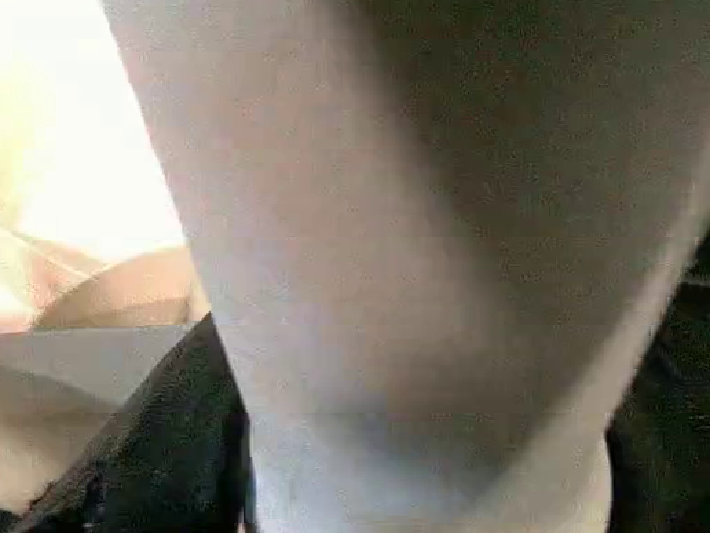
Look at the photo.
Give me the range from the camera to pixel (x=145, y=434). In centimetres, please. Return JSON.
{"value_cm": 6.6}
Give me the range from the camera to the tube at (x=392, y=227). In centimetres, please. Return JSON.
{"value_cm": 4.3}
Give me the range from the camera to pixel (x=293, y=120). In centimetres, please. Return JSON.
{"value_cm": 4.0}
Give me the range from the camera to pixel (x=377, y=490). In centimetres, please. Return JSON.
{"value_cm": 6.2}
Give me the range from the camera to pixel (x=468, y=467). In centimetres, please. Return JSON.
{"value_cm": 5.9}
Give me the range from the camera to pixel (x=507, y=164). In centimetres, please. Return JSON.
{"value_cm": 4.0}
